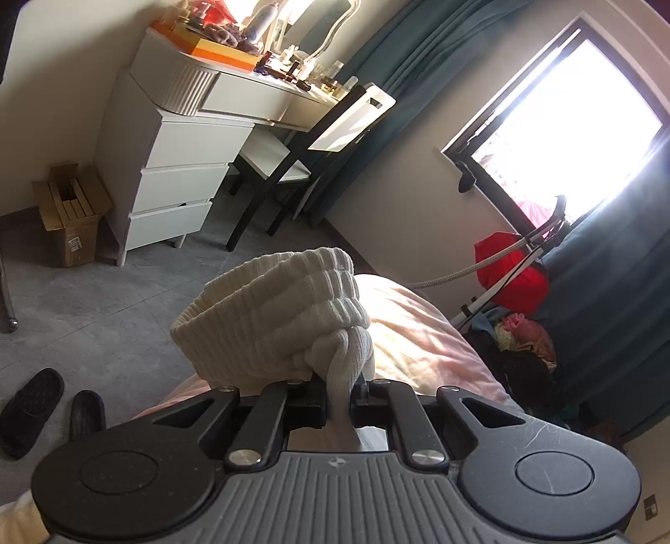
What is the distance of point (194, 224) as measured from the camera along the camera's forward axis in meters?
1.091

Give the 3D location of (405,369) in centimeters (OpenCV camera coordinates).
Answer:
(11.3, 13.7, 50.2)

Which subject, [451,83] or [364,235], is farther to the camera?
[364,235]

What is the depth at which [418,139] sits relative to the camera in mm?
1585

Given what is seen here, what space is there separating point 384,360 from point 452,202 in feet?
4.510

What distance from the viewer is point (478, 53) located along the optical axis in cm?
119.7

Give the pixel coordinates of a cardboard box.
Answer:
(71,218)

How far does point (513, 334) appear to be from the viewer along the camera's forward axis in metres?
1.308

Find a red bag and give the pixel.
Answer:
(508, 265)

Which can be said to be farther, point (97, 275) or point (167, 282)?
point (167, 282)

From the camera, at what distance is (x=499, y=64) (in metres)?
1.210

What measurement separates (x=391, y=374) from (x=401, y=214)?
1431 mm

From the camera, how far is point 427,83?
1.376 metres

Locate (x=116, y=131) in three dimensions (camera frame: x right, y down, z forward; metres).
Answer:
(-0.714, -0.506, 0.713)

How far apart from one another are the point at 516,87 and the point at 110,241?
7.048 ft

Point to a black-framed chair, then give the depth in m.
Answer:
(302, 147), 1.067 m

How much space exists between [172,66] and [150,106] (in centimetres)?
12.6

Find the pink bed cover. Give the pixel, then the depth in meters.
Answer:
(423,343), 0.577 meters

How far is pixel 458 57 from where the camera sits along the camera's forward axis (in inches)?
48.98

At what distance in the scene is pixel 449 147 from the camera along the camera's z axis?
1.567m

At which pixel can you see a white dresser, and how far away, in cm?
(176, 168), 79.1 cm

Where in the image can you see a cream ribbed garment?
(289,318)

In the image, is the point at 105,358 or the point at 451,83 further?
the point at 451,83
